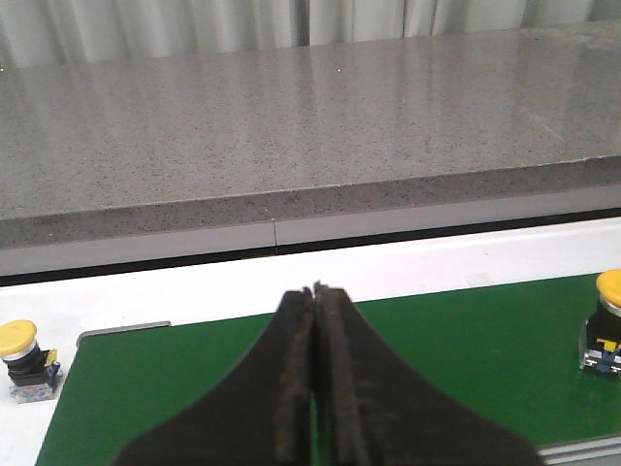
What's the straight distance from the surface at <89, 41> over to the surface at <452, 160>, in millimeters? 837 mm.
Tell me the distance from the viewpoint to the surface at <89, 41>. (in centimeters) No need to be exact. 102 cm.
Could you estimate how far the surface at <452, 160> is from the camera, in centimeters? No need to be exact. 59 cm.
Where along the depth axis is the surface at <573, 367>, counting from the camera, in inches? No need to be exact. 14 in.
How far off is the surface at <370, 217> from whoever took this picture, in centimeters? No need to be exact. 59 cm.
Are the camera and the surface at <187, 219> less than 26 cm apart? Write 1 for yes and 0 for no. 0
